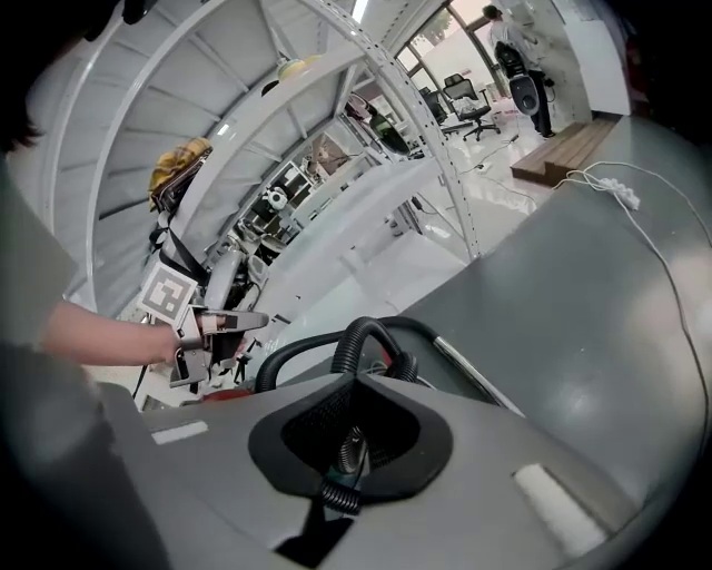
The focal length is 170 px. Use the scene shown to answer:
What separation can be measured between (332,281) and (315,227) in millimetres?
788

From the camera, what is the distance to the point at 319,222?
73.6 cm

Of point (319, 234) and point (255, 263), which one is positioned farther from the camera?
point (255, 263)

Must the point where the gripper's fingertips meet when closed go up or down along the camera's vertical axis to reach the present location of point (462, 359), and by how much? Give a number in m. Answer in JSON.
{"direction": "down", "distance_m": 0.137}

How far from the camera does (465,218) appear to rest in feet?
1.575

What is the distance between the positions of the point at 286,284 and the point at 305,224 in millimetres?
663

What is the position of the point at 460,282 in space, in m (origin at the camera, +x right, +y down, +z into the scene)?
(0.361, -0.019, 0.535)

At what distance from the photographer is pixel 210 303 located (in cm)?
54.2

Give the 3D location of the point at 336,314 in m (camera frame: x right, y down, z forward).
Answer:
(-0.131, 0.170, 1.050)

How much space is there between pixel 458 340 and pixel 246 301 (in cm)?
79.4

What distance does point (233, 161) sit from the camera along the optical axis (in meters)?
0.380

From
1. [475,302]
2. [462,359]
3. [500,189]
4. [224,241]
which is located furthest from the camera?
[500,189]

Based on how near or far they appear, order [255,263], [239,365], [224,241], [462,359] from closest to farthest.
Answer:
[462,359], [255,263], [224,241], [239,365]

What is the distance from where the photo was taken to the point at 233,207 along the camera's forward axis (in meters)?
0.734

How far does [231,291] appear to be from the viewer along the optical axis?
644 millimetres

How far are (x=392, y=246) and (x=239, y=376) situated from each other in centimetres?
217.2

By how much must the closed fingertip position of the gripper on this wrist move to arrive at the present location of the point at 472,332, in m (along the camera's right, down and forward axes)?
(0.336, 0.075, 0.311)

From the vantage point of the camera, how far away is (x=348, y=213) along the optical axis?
20.15 inches

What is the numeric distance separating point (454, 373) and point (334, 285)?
1.144 m

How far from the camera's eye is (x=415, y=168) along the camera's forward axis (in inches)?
15.15

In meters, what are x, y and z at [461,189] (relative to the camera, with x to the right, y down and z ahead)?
(0.316, -0.298, 0.419)

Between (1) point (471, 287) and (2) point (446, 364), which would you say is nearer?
(2) point (446, 364)

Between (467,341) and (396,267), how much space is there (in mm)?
625

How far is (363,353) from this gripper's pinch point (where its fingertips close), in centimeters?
54.8

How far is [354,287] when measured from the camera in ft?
3.643

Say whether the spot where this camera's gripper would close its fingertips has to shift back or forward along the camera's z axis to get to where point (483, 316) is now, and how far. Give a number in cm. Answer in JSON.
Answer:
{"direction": "forward", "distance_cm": 31.3}
